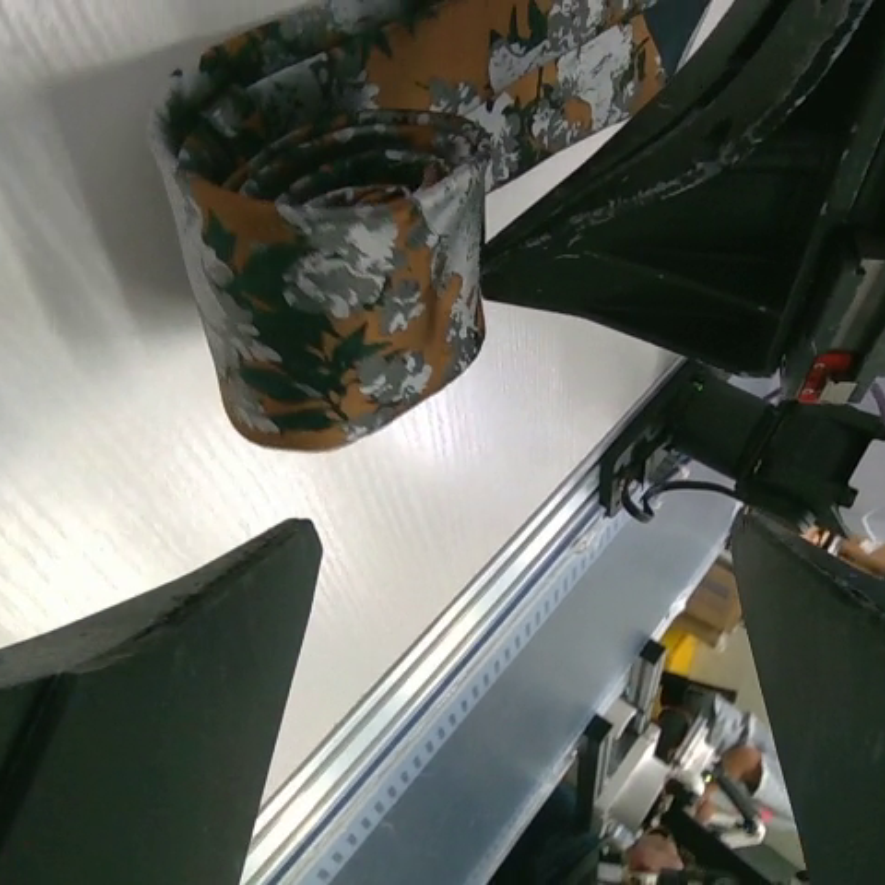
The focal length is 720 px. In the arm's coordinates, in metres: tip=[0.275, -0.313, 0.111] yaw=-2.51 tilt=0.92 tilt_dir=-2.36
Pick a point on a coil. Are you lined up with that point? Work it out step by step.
Coil: at (332, 242)
Going straight down, the gripper lands at: (222, 350)
Offset right in the image ≈ -0.001 m
Offset up in the image ≈ 0.051 m
Image right, in the arm's axes = (cos(yaw), sin(yaw)) = (cos(-2.51), sin(-2.51)) = (-0.807, -0.590)
Image up, in the arm's axes = (-sin(yaw), cos(yaw)) = (0.590, -0.807)
Move = offset right × image right + offset up × image up = -0.001 × (-0.807, -0.590) + 0.051 × (0.590, -0.807) = (0.031, -0.041) m
Goal = tip + move = (0.275, -0.313) + (0.031, -0.041) = (0.306, -0.354) m
Length of the move = √(0.031² + (-0.041)²) = 0.051 m
Lined up (within 0.02 m)? 0.051 ≥ 0.02, so no
